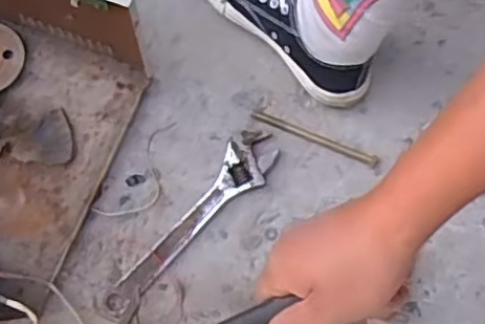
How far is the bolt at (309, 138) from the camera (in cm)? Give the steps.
Edges: (252, 112), (379, 163)
Actual size across the view: about 15.0 cm
Apparent size = sqrt((379 - 252)^2 + (163 - 112)^2) = 137 px
Focal length: about 650 px
Depth = focal length * actual size / apparent size = 650 * 15.0 / 137 = 71.2 cm
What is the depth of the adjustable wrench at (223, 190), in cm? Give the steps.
Edges: (270, 134), (142, 294)
Actual size across the view: about 21.0 cm
Apparent size = sqrt((270 - 142)^2 + (294 - 134)^2) = 205 px
Depth = focal length * actual size / apparent size = 650 * 21.0 / 205 = 66.6 cm
